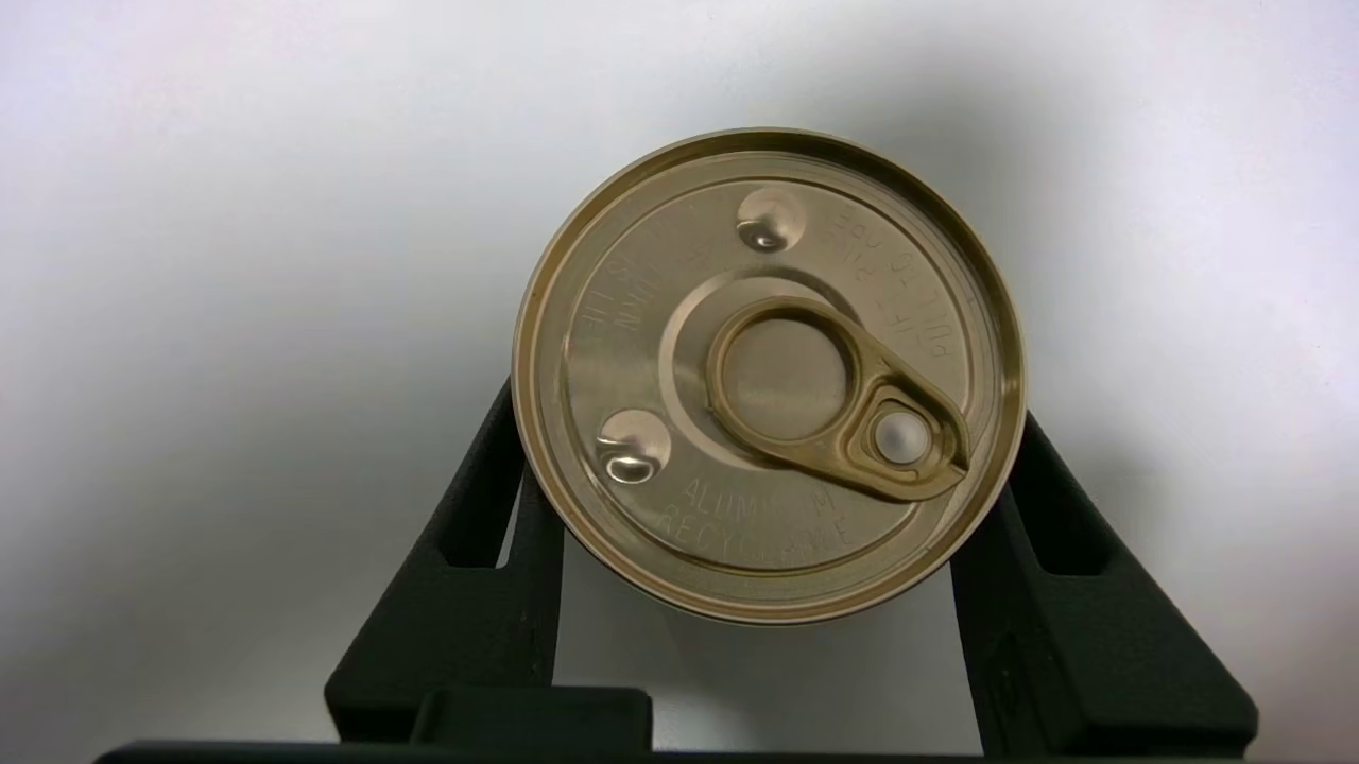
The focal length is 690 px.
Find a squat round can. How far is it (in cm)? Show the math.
Location: (767, 378)
Endpoints: (577, 210), (959, 545)
Apparent size = √((959 - 577)² + (545 - 210)²) = 508 px
Actual size ≈ 6.7 cm
Depth = focal length · actual size / apparent size = 690 · 6.7 / 508 = 9.1 cm
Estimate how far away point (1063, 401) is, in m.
0.130
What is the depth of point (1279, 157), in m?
0.133
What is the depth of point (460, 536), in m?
0.090
